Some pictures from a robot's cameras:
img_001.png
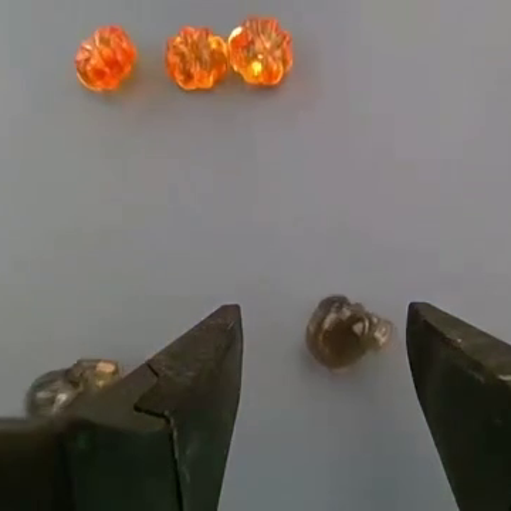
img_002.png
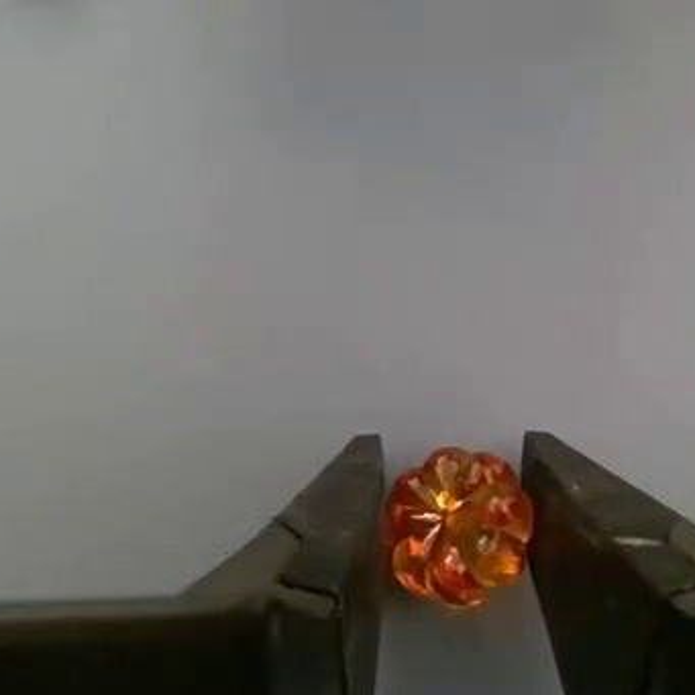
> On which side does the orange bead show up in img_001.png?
left
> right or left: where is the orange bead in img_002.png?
right
